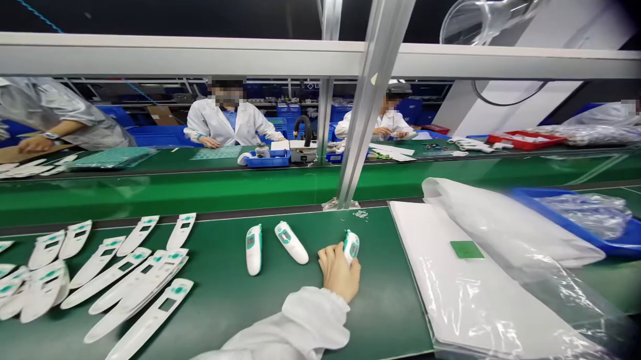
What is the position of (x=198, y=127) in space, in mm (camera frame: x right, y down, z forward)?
(-844, -485, 1082)

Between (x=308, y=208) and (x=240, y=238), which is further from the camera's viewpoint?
(x=308, y=208)

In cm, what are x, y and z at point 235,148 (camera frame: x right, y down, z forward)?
(-54.7, -26.9, 102.1)

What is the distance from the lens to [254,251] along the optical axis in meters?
0.376

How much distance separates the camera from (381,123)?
1241 millimetres

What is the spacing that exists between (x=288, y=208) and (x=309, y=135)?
467 mm

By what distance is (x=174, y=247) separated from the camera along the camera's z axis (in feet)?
1.304

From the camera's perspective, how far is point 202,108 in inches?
38.11

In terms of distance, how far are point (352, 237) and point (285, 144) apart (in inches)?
29.92

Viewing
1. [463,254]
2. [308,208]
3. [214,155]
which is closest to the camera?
[463,254]

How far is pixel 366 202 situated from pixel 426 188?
23.4 cm

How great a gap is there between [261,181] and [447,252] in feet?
2.919

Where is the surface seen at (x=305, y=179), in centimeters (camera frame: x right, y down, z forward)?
(-8.6, -0.7, 92.9)

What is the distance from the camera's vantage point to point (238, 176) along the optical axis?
977 mm

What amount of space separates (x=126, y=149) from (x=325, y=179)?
112.3 centimetres

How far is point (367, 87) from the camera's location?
0.883 feet

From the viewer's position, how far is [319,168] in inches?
33.63

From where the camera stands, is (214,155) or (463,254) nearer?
(463,254)

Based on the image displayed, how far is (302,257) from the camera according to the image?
1.224 feet

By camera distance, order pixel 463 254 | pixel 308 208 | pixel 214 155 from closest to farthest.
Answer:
pixel 463 254 → pixel 308 208 → pixel 214 155

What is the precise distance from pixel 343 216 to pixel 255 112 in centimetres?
113.1

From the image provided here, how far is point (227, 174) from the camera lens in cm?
97.1
